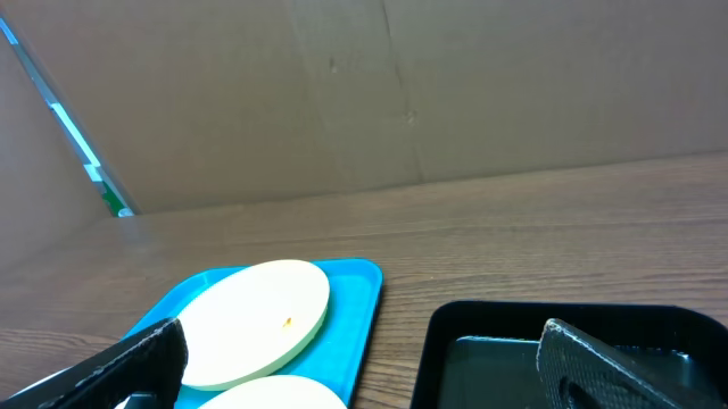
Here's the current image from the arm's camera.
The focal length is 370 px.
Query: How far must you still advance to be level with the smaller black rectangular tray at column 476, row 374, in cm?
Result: 12.9 cm.
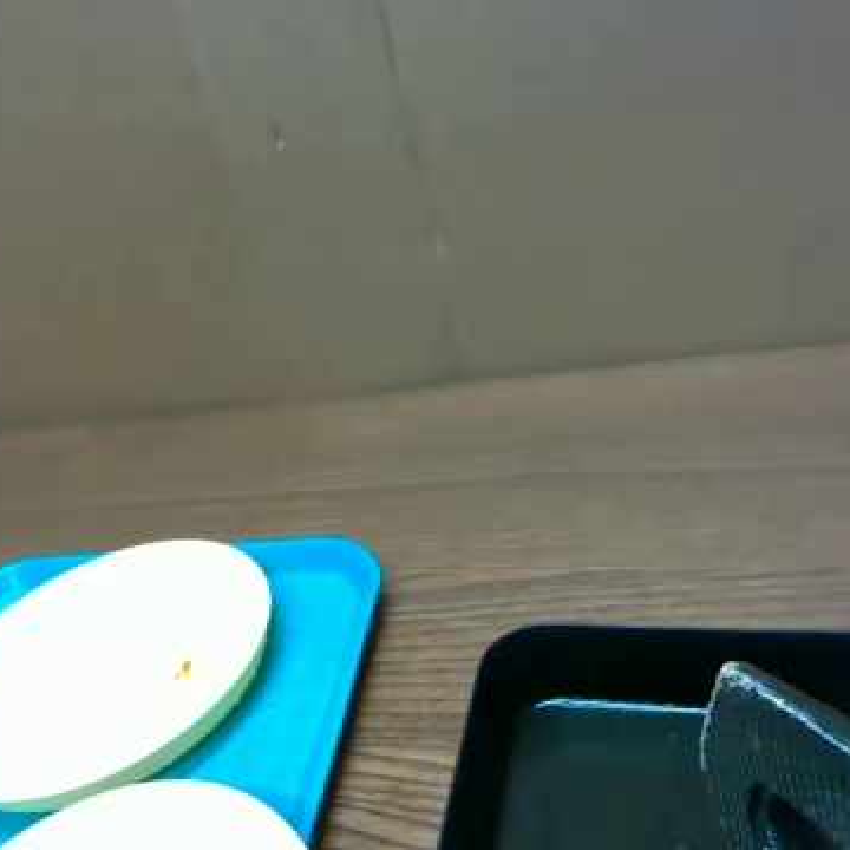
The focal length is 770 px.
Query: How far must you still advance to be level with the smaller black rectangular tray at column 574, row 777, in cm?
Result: 12.9 cm.
